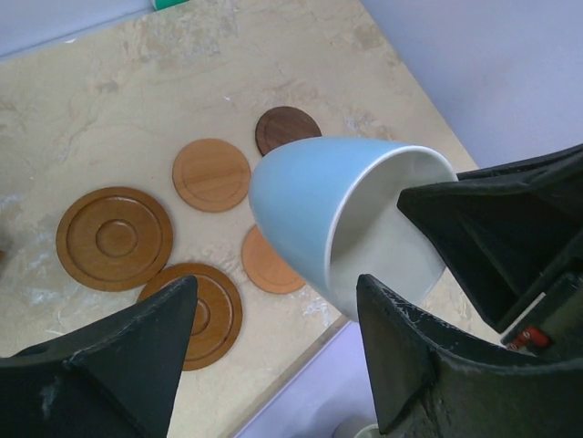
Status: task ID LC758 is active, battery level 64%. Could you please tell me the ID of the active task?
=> The active task ID is LC758.
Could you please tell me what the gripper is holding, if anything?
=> The gripper is holding a light blue cup with a white interior.
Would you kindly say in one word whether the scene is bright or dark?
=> Bright
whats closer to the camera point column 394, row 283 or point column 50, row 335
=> Point column 394, row 283
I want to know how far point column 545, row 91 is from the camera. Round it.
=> About 18 in
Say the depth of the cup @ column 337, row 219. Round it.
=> About 5 in
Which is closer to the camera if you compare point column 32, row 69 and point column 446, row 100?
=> Point column 32, row 69
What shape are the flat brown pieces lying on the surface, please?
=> The flat brown pieces are round.
